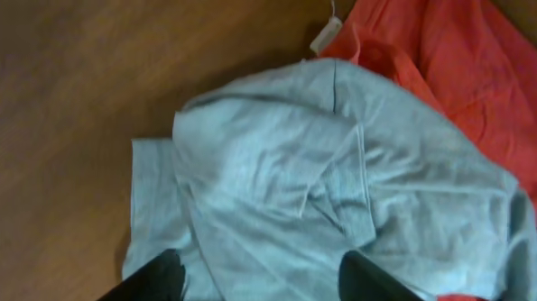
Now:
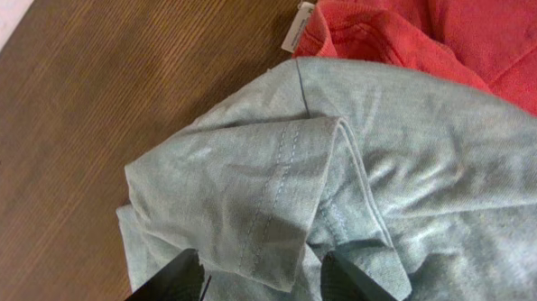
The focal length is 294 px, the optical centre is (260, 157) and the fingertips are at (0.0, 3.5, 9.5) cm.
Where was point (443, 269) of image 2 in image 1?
[397, 227]
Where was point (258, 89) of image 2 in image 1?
[300, 72]
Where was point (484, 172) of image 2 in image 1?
[435, 168]
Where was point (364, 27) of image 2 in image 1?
[378, 52]
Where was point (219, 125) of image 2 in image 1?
[261, 94]
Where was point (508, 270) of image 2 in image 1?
[435, 231]
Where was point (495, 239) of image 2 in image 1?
[432, 211]
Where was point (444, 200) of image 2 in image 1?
[408, 180]
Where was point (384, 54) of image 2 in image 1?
[389, 74]
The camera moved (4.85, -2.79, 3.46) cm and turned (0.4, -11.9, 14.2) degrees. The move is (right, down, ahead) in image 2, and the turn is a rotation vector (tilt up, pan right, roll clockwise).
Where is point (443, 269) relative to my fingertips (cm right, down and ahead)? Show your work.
Same point in image 1: (397, 227)
Lens distortion: small
Corrected for the turn = (397, 227) rotated by (-0.4, 11.9, -14.2) degrees = (496, 190)
Shift in y = 190 - 269 = -79 px
Pixels from centre = 190 - 157 = 33 px
Depth = (focal length · move down - pixels from centre · move ahead) / shift = (294 · (-2.79) - 33 · 3.46) / (-79) = (-820.26 - 114.18) / (-79) = -934.44 / (-79) = 11.8 cm
Right of the camera ≈ 7.5 cm
Down from the camera ≈ 4.6 cm
From the fingertips = (right, down, depth) - fingertips = (7.5, 4.6, 11.8) - (0.0, 3.5, 9.5) = (7.5, 1.1, 2.3) cm
Between the fingers? no
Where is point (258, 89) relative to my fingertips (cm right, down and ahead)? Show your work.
Same point in image 1: (300, 72)
Lens distortion: small
Corrected for the turn = (300, 72) rotated by (-0.4, 11.9, -14.2) degrees = (341, 55)
Shift in x = 341 - 258 = 83 px
Pixels from centre = 341 - 260 = 81 px
Depth = (focal length · move right - pixels from centre · move ahead) / shift = (294 · 4.85 - 81 · 3.46) / 83 = (1425.9 - 280.26) / 83 = 1145.64 / 83 = 13.8 cm
Right of the camera = (x - centre x) · depth / focal length = (258 - 260) · 13.8 / 294 = -0.1 cm
Down from the camera = (y - centre y) · depth / focal length = (89 - 157) · 13.8 / 294 = -3.2 cm
From the fingertips = (right, down, depth) - fingertips = (-0.1, -3.2, 13.8) - (0.0, 3.5, 9.5) = (-0.1, -6.7, 4.3) cm
Between the fingers? no
